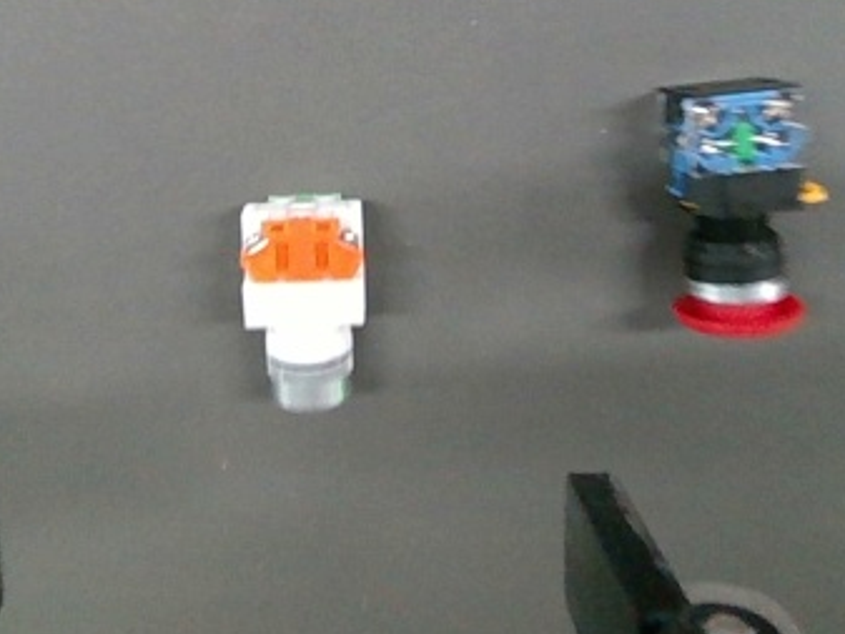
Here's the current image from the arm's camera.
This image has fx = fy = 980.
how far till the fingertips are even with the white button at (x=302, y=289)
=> 128mm
